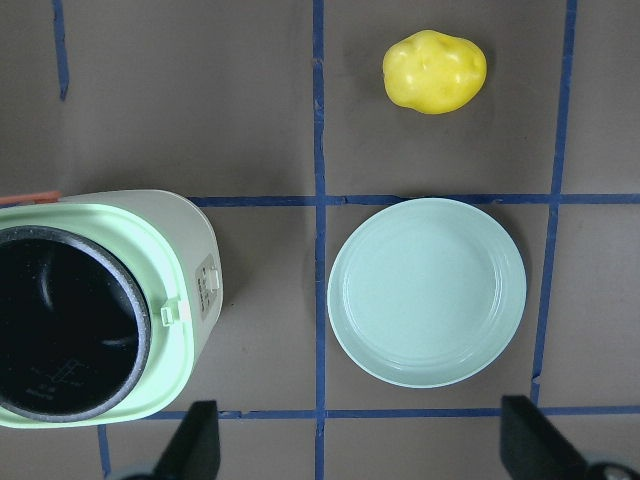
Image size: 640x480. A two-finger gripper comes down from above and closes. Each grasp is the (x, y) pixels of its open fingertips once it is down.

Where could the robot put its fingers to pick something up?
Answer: [[417, 124], [442, 25]]

